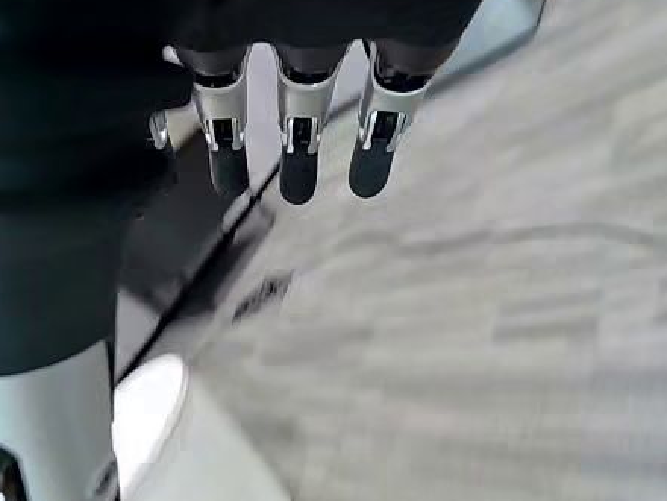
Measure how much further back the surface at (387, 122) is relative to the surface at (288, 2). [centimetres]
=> 9.1 centimeters
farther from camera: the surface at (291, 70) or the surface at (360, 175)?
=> the surface at (360, 175)
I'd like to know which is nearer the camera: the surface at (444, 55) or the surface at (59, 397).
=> the surface at (59, 397)
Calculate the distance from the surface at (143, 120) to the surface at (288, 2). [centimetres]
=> 2.8 centimeters
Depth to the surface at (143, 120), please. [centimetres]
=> 5.9 centimeters
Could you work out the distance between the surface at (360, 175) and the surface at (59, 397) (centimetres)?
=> 15.5 centimeters
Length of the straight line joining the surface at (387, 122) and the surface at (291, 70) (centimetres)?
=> 3.9 centimeters
